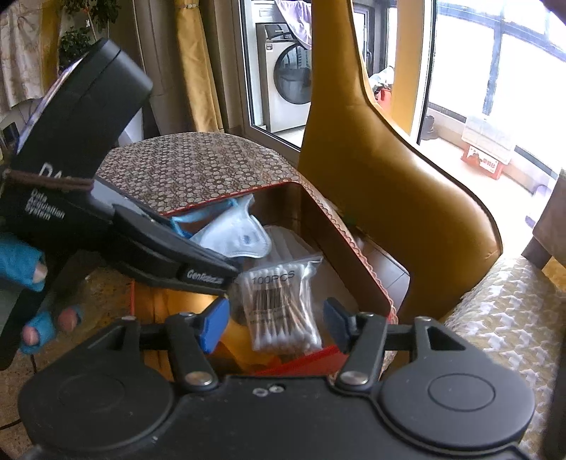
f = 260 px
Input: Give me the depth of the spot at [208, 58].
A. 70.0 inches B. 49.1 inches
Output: B.
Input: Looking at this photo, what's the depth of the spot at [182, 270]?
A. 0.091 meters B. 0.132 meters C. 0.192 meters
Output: B.
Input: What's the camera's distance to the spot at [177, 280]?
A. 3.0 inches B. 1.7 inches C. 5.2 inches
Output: C.
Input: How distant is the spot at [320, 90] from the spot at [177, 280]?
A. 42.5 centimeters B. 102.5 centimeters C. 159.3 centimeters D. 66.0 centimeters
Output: D.
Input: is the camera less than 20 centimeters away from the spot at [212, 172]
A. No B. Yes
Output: A.
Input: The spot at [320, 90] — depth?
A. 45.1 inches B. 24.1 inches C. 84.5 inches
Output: B.
